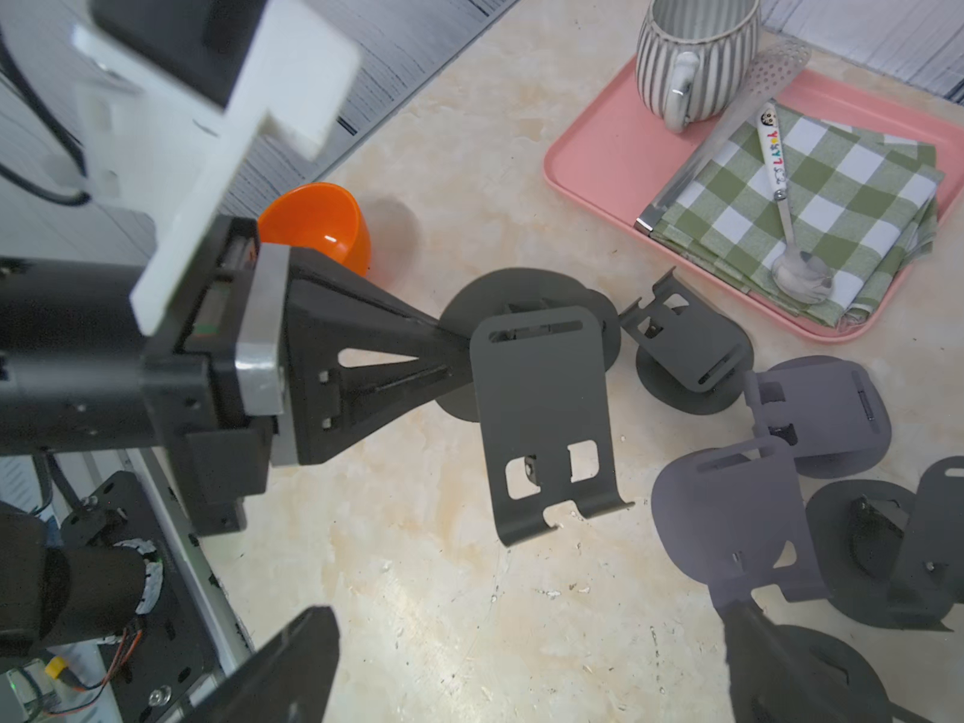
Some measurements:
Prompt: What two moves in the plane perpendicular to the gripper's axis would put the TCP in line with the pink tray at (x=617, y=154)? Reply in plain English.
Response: Move the gripper 8.0 cm right and 9.8 cm up.

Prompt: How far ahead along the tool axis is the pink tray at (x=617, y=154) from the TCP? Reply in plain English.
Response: 38.0 cm ahead.

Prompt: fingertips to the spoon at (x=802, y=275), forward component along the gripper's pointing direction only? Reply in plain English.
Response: Approx. 23.8 cm.

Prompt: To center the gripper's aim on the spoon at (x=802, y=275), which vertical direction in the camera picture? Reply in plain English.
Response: Needs to go up.

